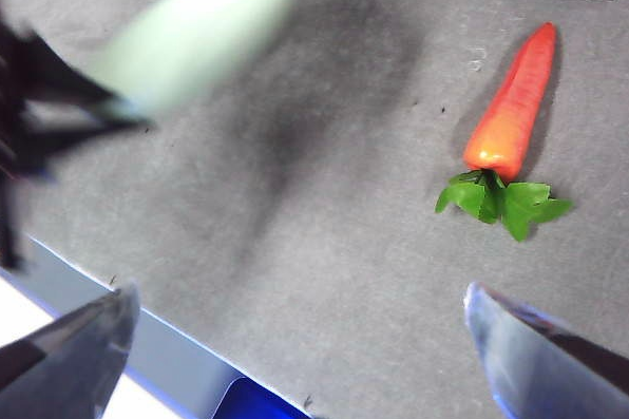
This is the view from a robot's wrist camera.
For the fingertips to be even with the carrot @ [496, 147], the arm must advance 201 mm.
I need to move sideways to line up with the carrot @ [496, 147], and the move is 130 mm to the right.
